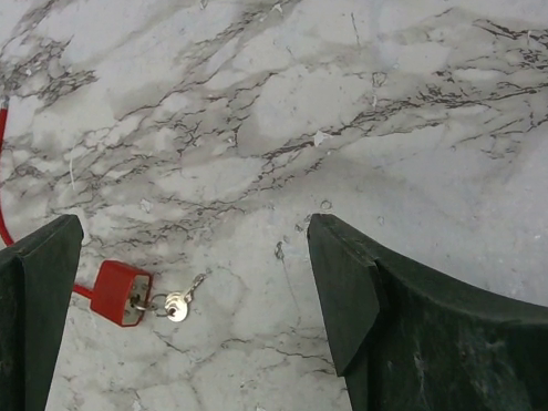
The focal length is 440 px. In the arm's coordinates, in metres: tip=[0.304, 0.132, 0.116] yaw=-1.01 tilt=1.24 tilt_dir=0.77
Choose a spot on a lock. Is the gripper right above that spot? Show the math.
Lock: pixel (120, 294)
Going straight down, the gripper lands at: (297, 251)
Error right in the picture ~ -0.106 m
Error up in the picture ~ -0.020 m
Picture right, in the arm's axes = (cos(yaw), sin(yaw)) = (cos(-1.01), sin(-1.01)) = (0.532, -0.847)
Picture up, in the arm's axes = (-sin(yaw), cos(yaw)) = (0.847, 0.532)
Move = error right * picture right + error up * picture up = -0.106 * (0.532, -0.847) + (-0.020) * (0.847, 0.532) = (-0.073, 0.079) m
New position = tip + move = (0.304, 0.132) + (-0.073, 0.079) = (0.231, 0.211) m
Distance to move = sqrt((-0.073)**2 + 0.079**2) = 0.108 m
Lined up (within 0.02 m)? 0.108 >= 0.02, so no
